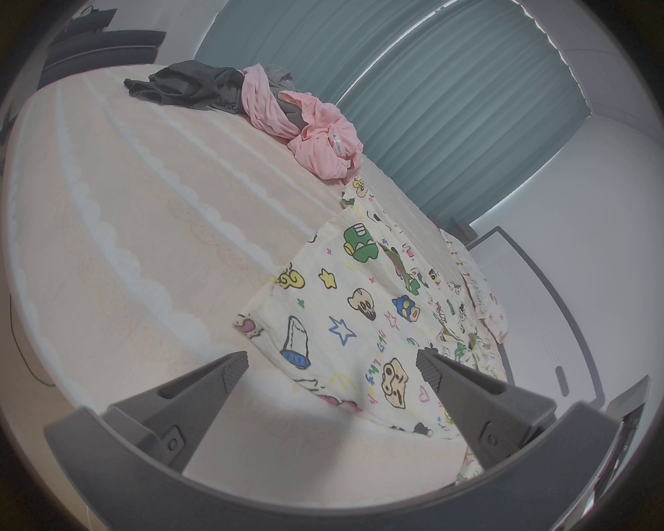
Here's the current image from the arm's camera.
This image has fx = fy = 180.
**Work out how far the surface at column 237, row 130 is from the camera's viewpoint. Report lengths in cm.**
24.0 centimeters from the camera.

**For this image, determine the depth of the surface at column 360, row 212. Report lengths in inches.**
It's roughly 10.5 inches from the lens.

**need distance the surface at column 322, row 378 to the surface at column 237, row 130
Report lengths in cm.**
Looks like 36.8 centimeters.

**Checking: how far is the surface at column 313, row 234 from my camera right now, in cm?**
About 20.6 centimeters from the camera.

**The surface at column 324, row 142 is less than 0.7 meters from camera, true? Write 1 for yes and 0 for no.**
1

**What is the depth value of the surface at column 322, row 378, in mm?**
About 110 millimeters from the camera.

